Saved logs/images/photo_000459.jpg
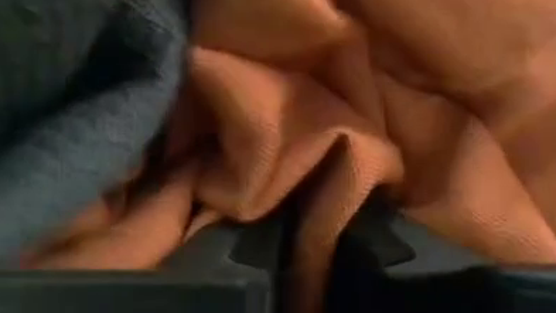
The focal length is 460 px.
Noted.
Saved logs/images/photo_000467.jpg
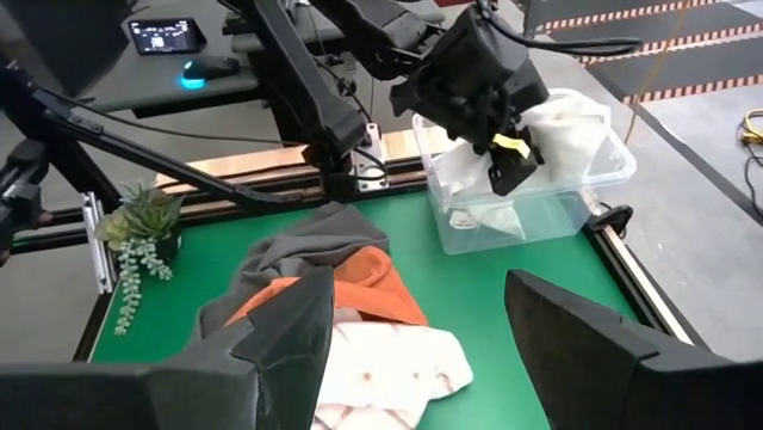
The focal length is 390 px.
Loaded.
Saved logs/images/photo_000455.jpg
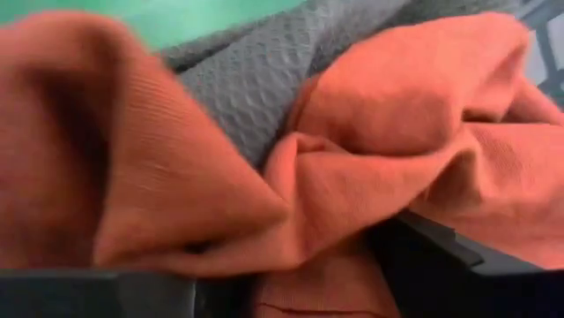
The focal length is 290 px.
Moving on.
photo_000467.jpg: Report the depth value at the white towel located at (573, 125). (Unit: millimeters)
464 millimetres.
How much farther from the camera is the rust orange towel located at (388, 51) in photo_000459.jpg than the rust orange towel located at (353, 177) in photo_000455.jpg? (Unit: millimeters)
27 millimetres.
